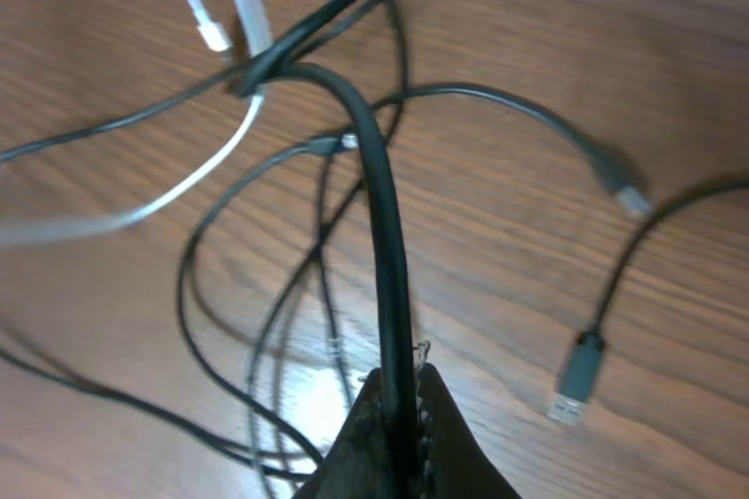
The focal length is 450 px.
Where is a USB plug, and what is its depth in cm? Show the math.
Pixel: (574, 386)
Opposite edges: (563, 421), (591, 332)
Apparent span = sqrt((591 - 563)^2 + (421 - 332)^2) = 93 px
True span: about 4.7 cm
Depth = focal length * true span / apparent span = 450 * 4.7 / 93 = 22.7 cm
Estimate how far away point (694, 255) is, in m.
0.205
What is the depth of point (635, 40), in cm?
20.9
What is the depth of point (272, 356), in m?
0.263
